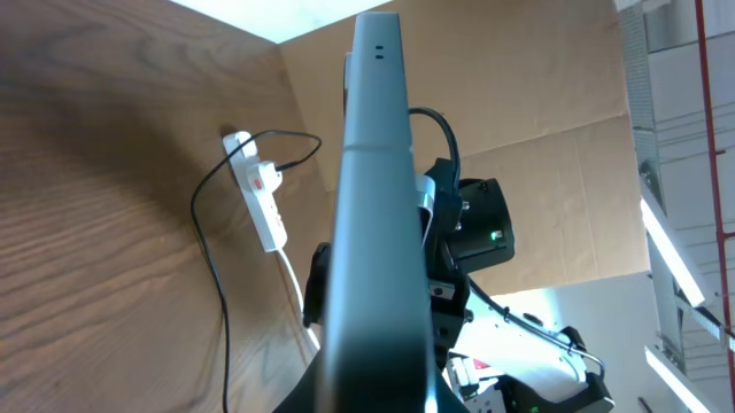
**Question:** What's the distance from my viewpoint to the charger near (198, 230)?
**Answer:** Roughly 483 millimeters

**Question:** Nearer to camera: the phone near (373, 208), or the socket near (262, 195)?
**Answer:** The phone

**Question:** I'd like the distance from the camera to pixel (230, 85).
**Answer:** Roughly 667 millimeters

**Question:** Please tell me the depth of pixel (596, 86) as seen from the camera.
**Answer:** Roughly 862 millimeters

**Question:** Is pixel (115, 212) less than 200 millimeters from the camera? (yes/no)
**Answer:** No

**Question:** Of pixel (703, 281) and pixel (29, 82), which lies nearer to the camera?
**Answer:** Pixel (29, 82)

